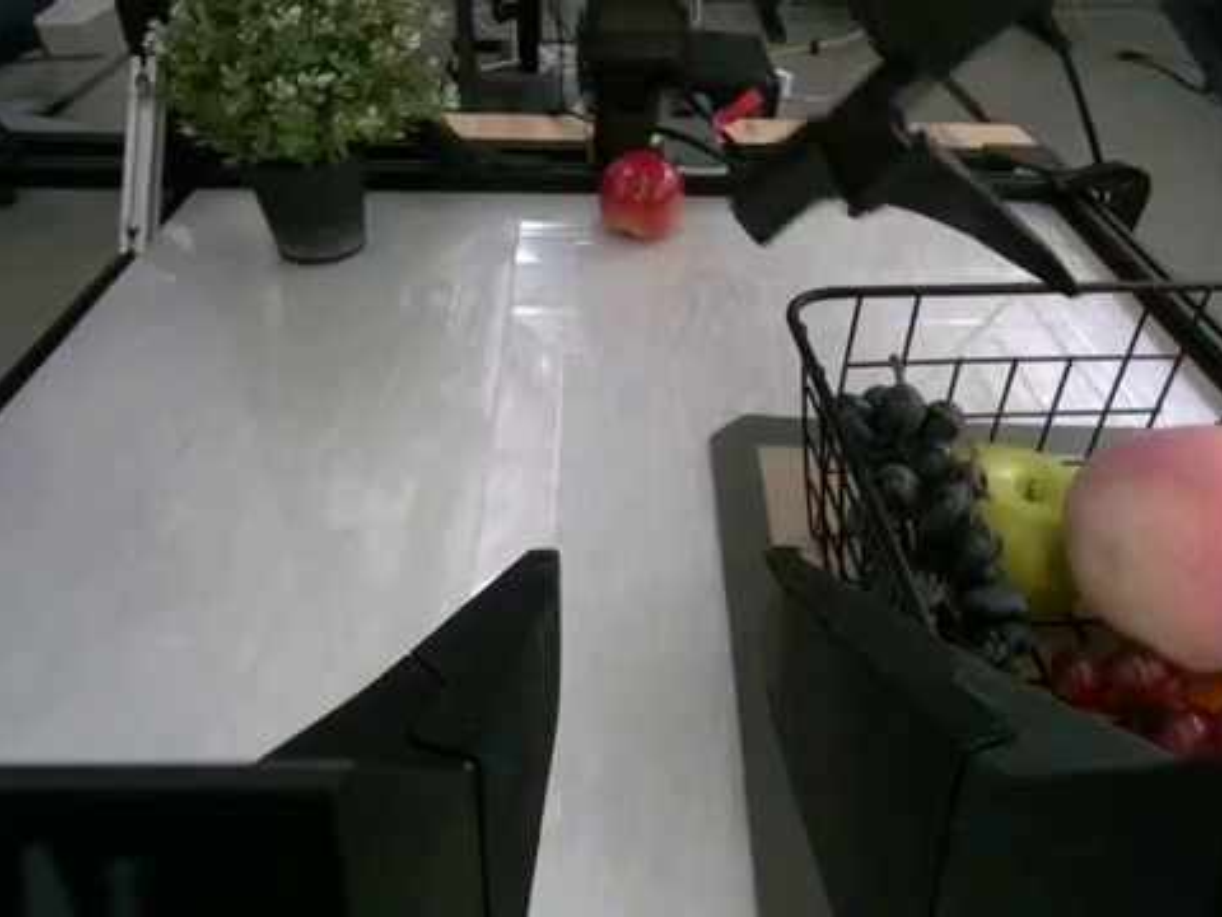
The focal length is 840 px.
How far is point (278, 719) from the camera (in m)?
0.32
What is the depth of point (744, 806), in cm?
29.9
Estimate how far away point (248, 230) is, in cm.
62.1
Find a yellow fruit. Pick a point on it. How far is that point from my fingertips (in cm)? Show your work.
Where the fingertips would meet: at (682, 599), depth: about 10.9 cm
Yellow fruit: at (1029, 510), depth: about 32.4 cm
Forward = object depth - fingertip depth = 32.4 - 10.9 = 21.5 cm
Right of the fingertips: about 15.6 cm
Down from the fingertips: about 0.3 cm
Total distance = sqrt(forward^2 + right^2 + down^2) = sqrt(21.5^2 + 15.6^2 + 0.3^2) = 26.6 cm
